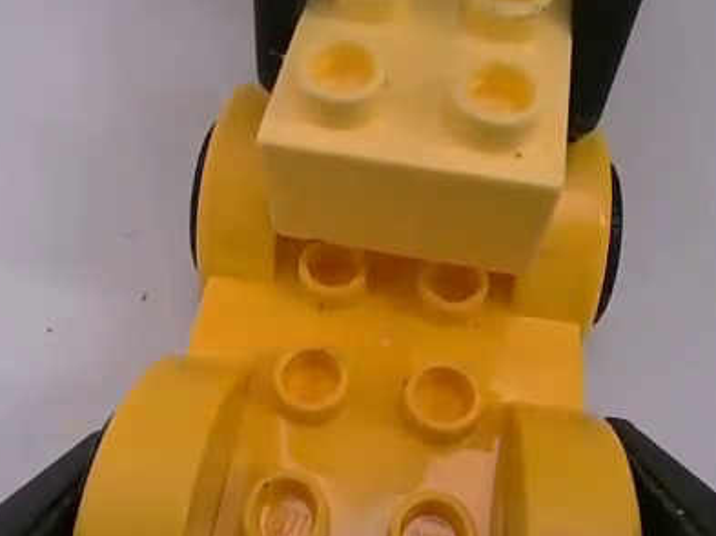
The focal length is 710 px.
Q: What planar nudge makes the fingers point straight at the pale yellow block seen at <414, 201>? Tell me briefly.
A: Roughly 0.007 m right and 0.039 m up.
